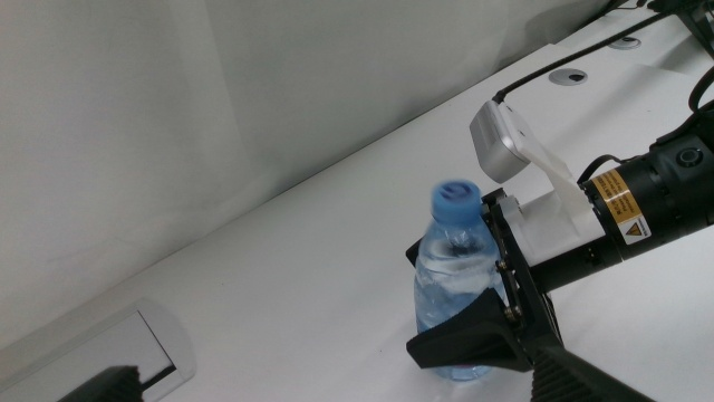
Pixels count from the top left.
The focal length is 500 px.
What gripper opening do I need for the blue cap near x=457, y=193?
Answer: about 3 cm
